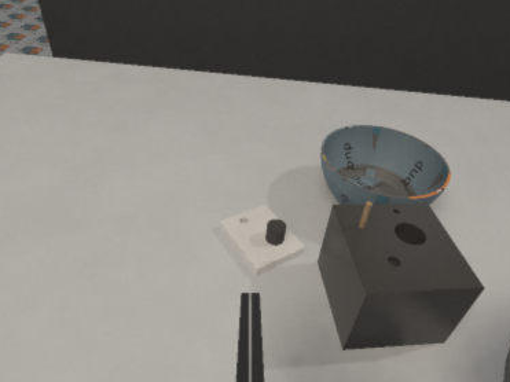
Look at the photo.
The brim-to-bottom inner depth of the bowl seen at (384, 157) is 5.0 cm.
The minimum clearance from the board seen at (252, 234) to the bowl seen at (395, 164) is 5.7 cm.
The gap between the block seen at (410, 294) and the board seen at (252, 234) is 1.4 cm.
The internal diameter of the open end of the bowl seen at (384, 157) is 11.7 cm.
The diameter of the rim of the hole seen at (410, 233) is 2.2 cm.
